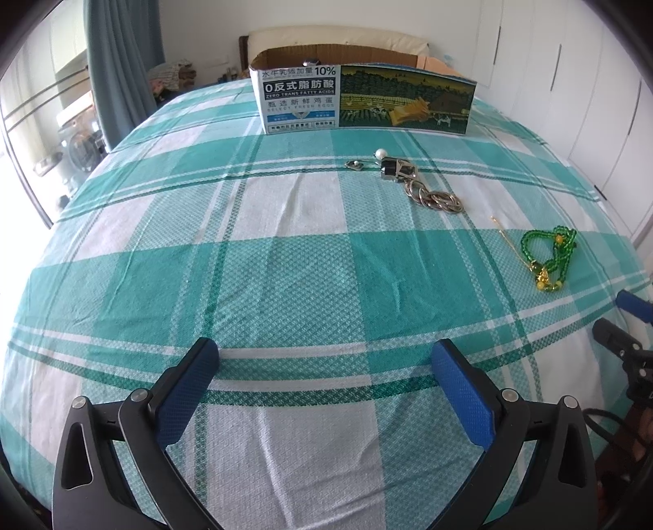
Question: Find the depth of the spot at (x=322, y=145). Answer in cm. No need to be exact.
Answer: approx. 23 cm

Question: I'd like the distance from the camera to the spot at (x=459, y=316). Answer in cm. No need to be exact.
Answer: approx. 12 cm

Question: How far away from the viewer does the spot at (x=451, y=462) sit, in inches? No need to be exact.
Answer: approx. 3 in

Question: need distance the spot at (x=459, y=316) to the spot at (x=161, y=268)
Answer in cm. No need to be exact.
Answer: approx. 18 cm

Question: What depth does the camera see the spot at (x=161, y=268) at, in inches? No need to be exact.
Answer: approx. 5 in

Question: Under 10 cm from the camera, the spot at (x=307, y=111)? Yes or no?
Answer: no

